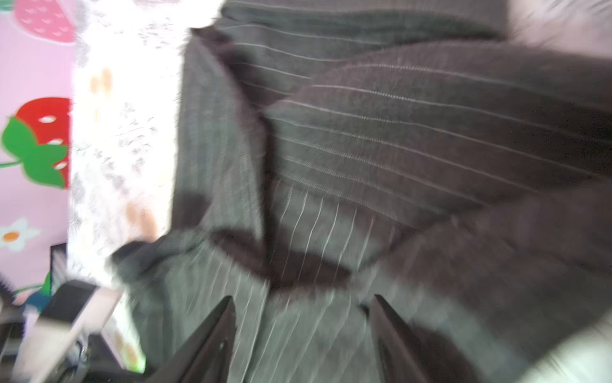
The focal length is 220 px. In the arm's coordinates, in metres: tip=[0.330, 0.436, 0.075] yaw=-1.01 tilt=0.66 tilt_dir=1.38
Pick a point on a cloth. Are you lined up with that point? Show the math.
Cloth: at (387, 166)
Going straight down, the gripper lands at: (336, 270)
Gap right in the image ≈ 0.028 m
Gap up in the image ≈ 0.060 m
Image right, in the arm's axes = (cos(yaw), sin(yaw)) = (cos(-1.01), sin(-1.01)) = (0.532, -0.847)
Image up, in the arm's axes = (-sin(yaw), cos(yaw)) = (0.847, 0.532)
Move = gap right × image right + gap up × image up = 0.028 × (0.532, -0.847) + 0.060 × (0.847, 0.532) = (0.066, 0.008) m
Goal = tip + move = (0.330, 0.436) + (0.066, 0.008) = (0.396, 0.444) m
Length of the move = √(0.066² + 0.008²) = 0.066 m
Lined up (within 0.02 m)? 0.066 ≥ 0.02, so no
